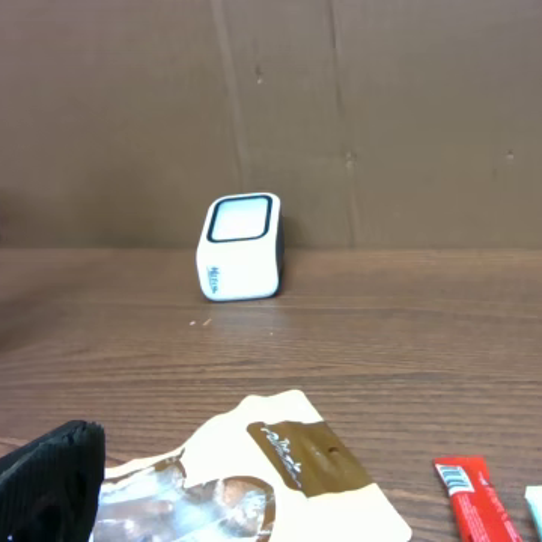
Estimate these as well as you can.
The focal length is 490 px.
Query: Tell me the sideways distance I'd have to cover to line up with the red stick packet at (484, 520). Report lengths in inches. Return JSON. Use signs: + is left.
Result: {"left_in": -3.1}
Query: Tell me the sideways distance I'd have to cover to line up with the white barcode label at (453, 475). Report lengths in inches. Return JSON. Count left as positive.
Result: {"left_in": -2.7}
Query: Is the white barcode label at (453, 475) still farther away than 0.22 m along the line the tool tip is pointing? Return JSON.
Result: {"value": false}
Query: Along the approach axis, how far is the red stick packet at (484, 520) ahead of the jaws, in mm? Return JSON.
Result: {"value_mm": 112}
